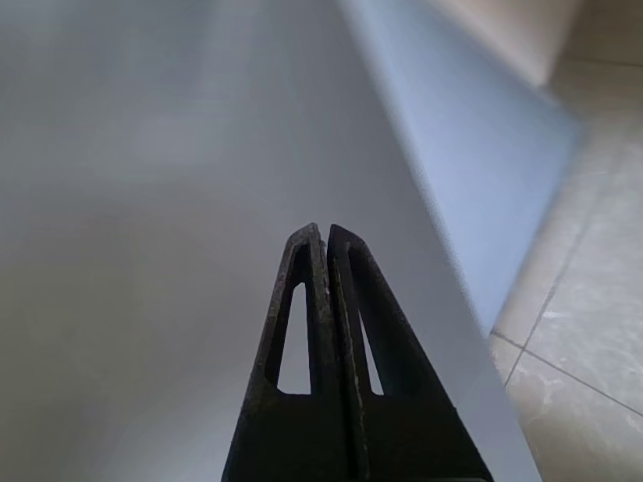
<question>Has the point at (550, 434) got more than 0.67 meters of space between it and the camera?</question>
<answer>yes</answer>
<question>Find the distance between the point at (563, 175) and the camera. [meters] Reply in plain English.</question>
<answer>Looking through the camera, the point at (563, 175) is about 1.096 meters away.</answer>
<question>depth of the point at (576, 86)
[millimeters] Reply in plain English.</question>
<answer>Relative to the camera, the point at (576, 86) sits at a depth of 1099 millimeters.</answer>
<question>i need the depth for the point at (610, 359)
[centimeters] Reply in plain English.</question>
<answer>The point at (610, 359) has a depth from the camera of 101.2 centimeters.</answer>
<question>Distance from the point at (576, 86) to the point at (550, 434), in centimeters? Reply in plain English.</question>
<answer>Measured in 3D, the distance from the point at (550, 434) to the point at (576, 86) is 72.4 centimeters.</answer>
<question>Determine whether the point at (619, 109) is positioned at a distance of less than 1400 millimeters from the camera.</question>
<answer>yes</answer>
